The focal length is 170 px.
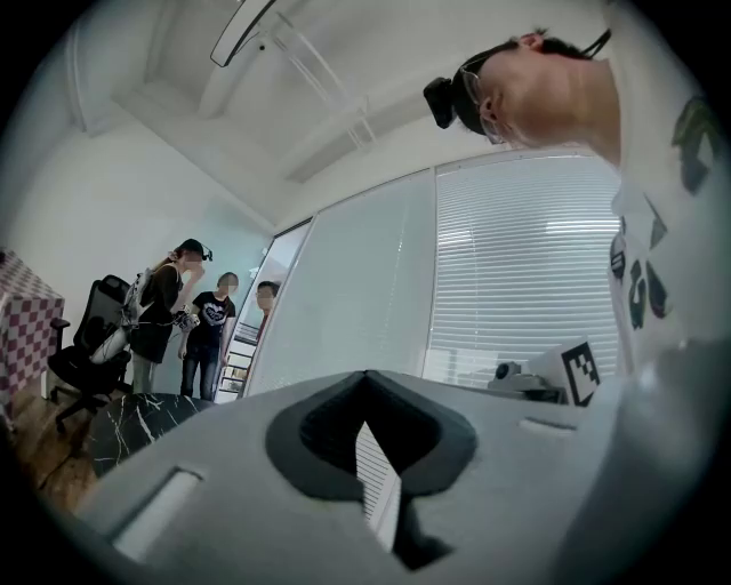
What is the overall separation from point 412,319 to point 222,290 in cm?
182.9

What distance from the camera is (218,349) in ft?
4.44

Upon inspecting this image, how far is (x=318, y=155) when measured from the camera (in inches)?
78.74

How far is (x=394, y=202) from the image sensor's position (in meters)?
1.01

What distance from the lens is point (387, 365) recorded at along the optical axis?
24.81 inches

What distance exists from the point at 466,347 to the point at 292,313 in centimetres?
99.9

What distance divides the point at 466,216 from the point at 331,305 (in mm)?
817

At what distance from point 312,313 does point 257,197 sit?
206.7cm

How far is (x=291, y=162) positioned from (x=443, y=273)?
274.1cm

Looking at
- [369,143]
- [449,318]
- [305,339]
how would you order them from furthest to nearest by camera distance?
1. [369,143]
2. [305,339]
3. [449,318]

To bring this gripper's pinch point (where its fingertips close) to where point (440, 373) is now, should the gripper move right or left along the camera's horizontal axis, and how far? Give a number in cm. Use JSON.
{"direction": "right", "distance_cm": 24.1}

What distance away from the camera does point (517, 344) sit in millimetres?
428

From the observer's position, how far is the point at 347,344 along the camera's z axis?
2.510 feet

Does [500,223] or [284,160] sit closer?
[500,223]

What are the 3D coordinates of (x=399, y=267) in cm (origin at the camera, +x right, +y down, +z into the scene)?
(15.2, -11.3, 79.2)

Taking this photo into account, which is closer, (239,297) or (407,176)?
(407,176)

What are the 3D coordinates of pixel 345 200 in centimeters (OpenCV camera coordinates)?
(-18.2, -78.8, 137.3)

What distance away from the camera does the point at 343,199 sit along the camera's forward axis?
1.38 meters

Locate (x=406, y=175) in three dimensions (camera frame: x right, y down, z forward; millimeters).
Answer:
(282, -836, 1080)

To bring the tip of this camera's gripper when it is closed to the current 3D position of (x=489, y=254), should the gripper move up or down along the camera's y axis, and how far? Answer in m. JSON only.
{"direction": "up", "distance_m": 0.203}

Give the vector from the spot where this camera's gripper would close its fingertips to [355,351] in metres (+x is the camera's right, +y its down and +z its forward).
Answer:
(-0.055, 0.207, 0.619)

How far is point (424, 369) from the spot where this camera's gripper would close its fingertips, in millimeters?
534

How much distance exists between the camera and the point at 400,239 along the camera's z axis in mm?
863

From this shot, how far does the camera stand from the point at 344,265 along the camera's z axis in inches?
39.58

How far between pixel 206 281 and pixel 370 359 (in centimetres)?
195.9

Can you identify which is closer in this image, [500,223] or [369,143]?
[500,223]

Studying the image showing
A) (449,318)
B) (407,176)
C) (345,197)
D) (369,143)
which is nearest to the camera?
(449,318)
